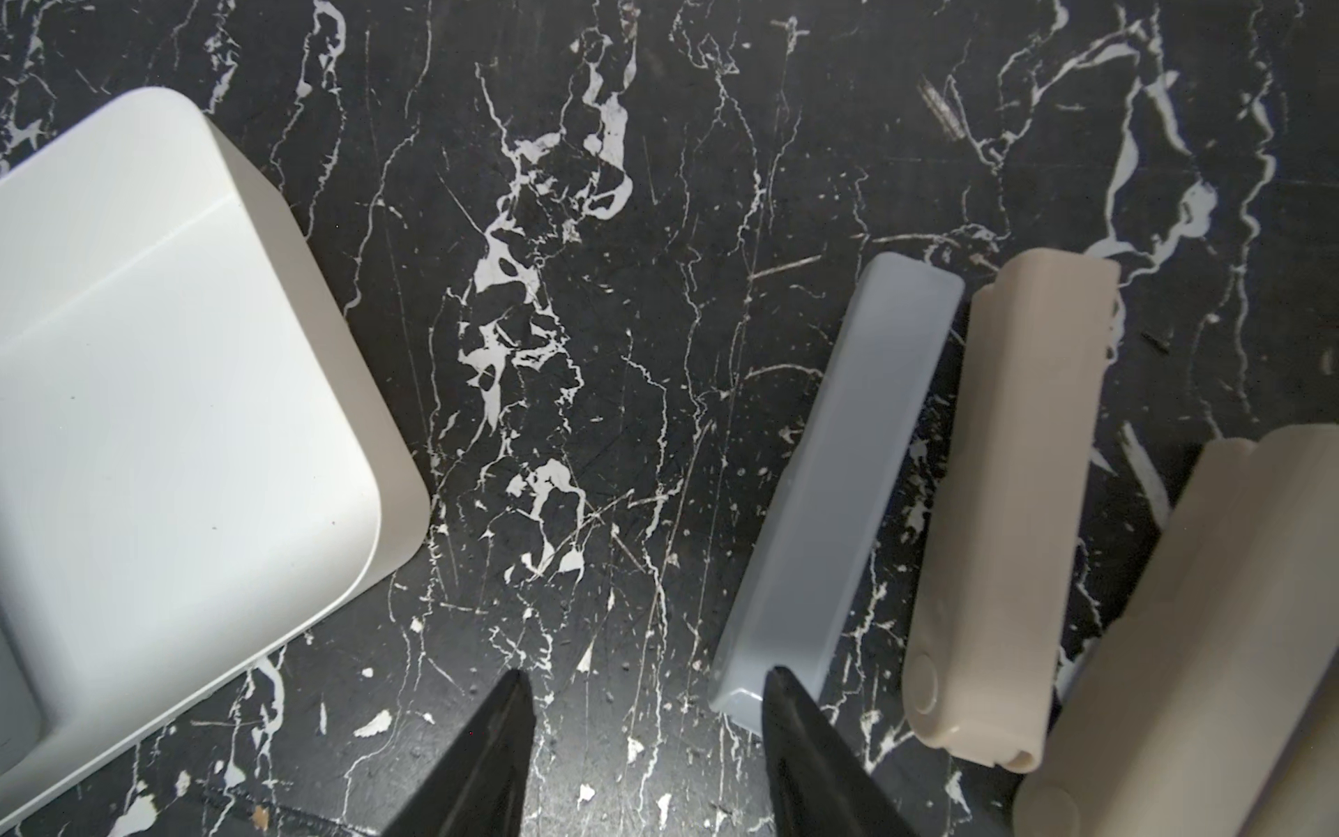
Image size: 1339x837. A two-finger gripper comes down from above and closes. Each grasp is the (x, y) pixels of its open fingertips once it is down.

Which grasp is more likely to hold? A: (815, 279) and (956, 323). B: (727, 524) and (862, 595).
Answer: B

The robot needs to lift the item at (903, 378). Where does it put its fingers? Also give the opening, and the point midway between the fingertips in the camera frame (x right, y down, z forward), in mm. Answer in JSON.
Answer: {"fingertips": [[745, 465], [888, 527]], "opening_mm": 51, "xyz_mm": [55, 24, 161]}

